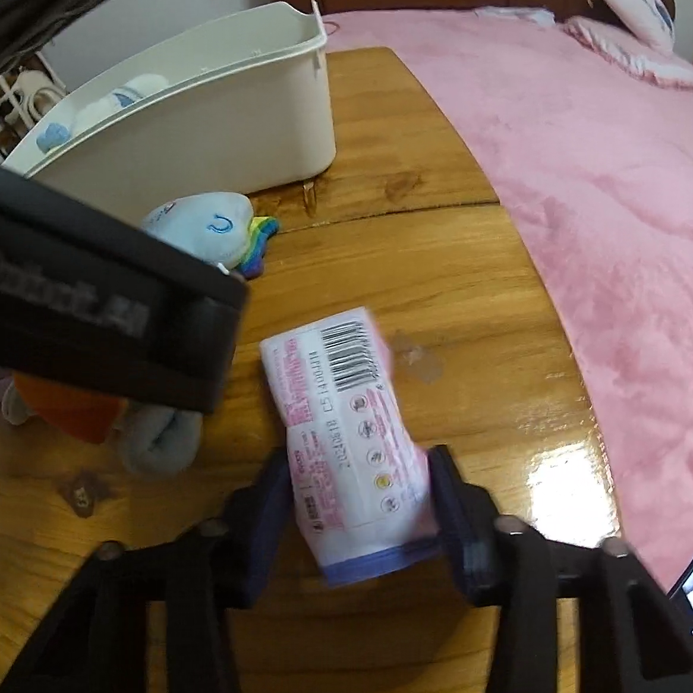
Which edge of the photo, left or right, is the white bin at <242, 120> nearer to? Left
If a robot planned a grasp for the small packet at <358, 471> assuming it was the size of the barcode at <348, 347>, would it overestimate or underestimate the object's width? Underestimate
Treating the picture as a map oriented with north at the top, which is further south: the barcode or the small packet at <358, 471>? The small packet
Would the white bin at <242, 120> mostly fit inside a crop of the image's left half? Yes
